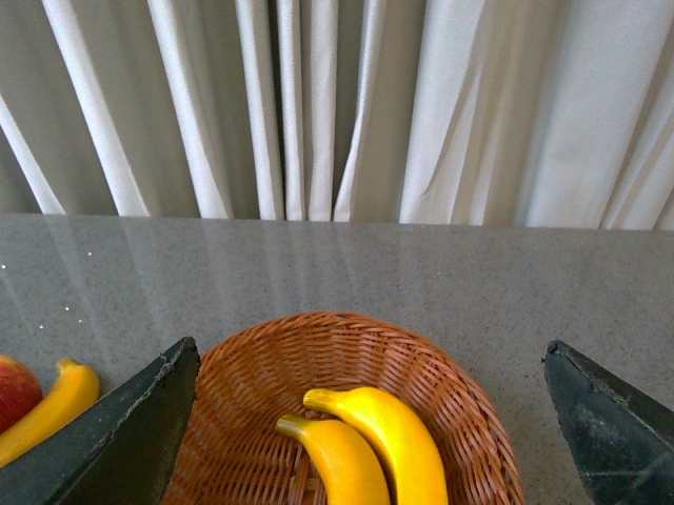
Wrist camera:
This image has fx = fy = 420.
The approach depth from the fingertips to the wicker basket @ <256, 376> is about 17.0cm.
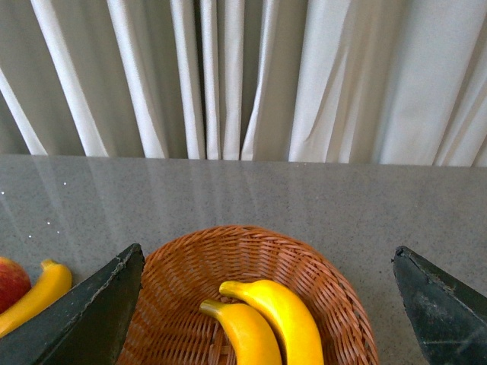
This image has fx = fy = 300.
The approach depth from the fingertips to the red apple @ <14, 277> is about 15.4cm.
